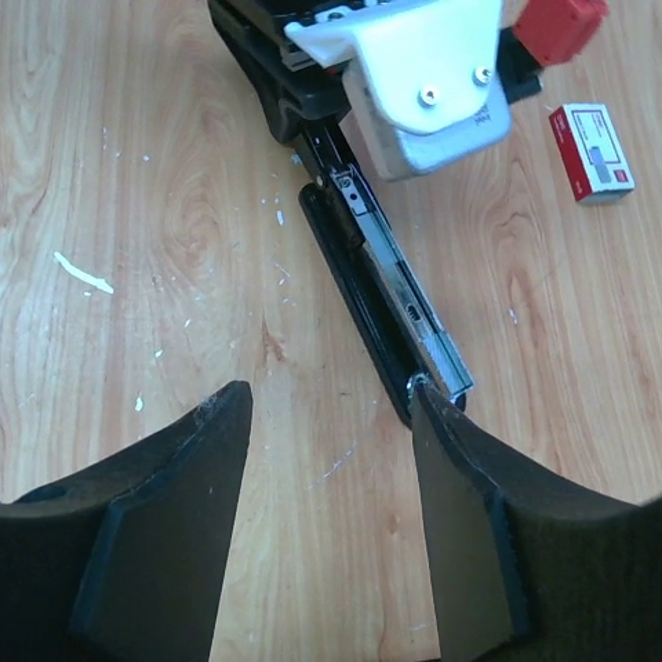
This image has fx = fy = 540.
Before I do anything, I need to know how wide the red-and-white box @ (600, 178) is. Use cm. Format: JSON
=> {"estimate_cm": 4.3}
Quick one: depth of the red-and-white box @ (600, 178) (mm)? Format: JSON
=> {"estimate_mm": 358}
